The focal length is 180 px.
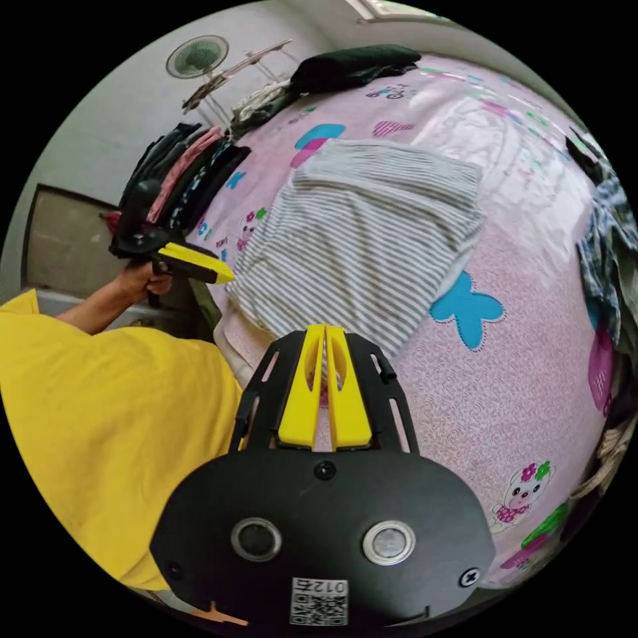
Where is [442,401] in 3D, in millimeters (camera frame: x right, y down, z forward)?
(160, 100, 198)

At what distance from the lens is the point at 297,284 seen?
0.906ft

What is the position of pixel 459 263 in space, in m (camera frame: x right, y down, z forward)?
(0.188, -0.080, 0.199)

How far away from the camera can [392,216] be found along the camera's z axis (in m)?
0.229

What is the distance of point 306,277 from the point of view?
272 mm

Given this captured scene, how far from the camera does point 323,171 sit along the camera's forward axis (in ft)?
0.979

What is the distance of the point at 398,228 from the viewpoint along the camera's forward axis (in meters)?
0.224

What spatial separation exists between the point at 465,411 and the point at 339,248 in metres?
0.284

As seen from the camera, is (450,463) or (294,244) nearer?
(450,463)

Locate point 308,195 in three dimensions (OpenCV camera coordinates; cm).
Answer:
(-1.8, -24.2, 30.1)

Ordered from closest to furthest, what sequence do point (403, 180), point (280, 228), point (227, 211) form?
point (403, 180) < point (280, 228) < point (227, 211)

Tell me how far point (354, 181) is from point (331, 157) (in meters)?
0.123

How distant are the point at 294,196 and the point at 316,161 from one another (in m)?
0.121

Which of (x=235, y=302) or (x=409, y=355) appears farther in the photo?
(x=235, y=302)

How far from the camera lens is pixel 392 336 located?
21.1 centimetres

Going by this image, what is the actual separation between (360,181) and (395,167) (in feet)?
0.225

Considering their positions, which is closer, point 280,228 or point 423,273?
point 423,273

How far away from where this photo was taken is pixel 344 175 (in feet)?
0.904

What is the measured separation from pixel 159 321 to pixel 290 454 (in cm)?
256.9

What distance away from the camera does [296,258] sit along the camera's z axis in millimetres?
283

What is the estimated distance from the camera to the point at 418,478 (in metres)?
0.039

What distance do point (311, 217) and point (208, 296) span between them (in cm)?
35.2

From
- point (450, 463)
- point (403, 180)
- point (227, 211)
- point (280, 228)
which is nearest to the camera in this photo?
point (450, 463)
